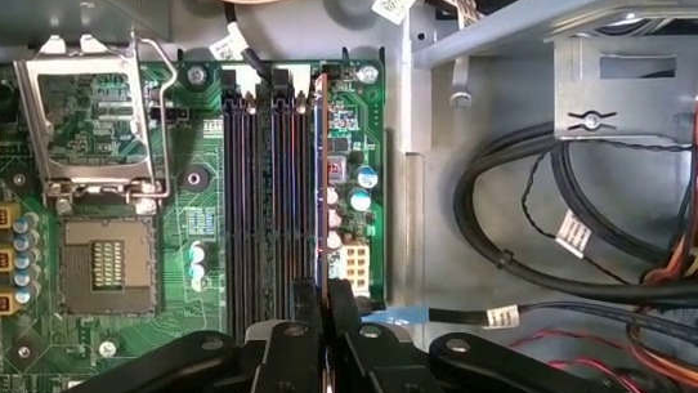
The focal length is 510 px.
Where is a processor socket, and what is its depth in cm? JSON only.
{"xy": [104, 267], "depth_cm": 21.7}
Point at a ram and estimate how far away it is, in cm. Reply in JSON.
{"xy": [318, 195], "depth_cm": 20.9}
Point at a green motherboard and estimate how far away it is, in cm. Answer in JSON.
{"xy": [119, 336], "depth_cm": 21.9}
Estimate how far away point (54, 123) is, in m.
0.215
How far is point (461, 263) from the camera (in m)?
0.234
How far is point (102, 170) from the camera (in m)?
0.210
